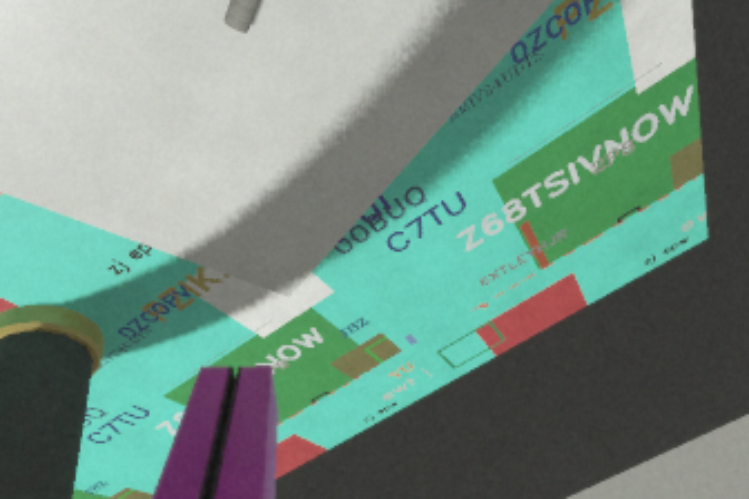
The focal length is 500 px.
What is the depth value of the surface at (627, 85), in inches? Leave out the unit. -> 15.4
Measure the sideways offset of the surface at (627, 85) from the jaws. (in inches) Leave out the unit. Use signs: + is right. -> 9.8
